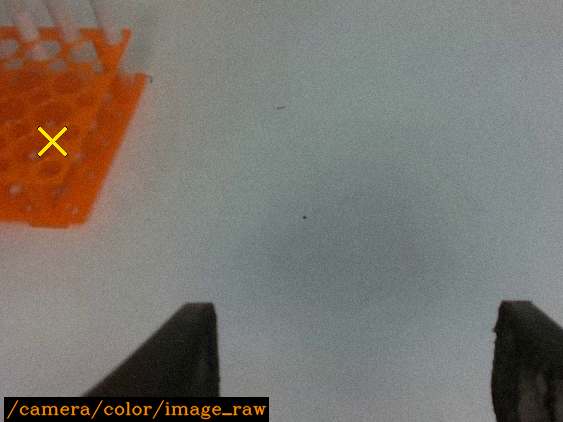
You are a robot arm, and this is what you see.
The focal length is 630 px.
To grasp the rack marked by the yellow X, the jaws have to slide left.
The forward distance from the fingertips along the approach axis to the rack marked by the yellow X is 32 cm.
